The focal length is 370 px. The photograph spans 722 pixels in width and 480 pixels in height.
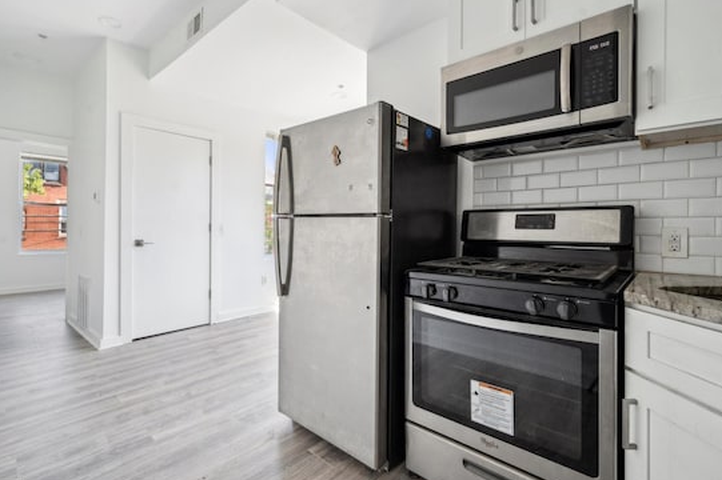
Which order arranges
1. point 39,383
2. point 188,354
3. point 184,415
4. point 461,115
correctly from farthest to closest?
point 188,354 → point 39,383 → point 184,415 → point 461,115

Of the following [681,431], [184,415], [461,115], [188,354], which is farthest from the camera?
[188,354]

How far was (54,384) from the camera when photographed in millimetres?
2657

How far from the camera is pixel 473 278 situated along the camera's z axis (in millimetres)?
1422

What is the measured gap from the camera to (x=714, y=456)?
934 millimetres

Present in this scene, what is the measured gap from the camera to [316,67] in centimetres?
331

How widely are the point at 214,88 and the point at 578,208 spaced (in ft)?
11.7

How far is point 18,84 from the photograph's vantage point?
396cm

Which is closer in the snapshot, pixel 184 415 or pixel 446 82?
pixel 446 82

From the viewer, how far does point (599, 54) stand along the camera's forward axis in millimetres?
1376

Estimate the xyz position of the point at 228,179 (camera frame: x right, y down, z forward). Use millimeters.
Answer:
(-1541, -714, 4310)

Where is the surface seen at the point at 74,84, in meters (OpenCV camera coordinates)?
(-3.37, -1.83, 4.29)

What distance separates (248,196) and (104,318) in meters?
1.93

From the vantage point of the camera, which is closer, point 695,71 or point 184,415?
point 695,71

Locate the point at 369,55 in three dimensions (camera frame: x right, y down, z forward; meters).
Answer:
(0.06, -1.30, 2.58)

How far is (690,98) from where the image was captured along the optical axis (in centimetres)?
124

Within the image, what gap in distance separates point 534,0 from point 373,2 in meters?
0.87

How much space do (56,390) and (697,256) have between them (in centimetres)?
371

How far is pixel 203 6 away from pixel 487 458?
3365 millimetres

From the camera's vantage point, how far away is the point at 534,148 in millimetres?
1821

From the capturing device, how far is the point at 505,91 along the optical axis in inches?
64.0

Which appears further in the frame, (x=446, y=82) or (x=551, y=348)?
(x=446, y=82)

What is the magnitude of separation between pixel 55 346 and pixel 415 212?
12.3ft
